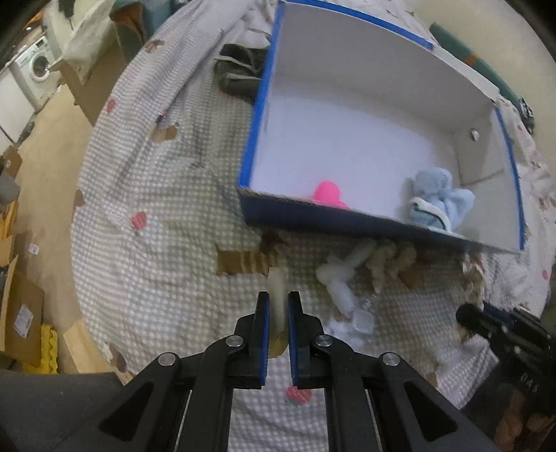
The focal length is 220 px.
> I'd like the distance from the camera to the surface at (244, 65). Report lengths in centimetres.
28.3 centimetres.
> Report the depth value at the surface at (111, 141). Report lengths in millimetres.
222 millimetres.
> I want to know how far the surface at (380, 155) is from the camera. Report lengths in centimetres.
25.6 centimetres.
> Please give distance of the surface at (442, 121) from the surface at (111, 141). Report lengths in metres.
0.512 metres.
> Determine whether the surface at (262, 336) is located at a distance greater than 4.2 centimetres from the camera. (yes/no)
Yes.
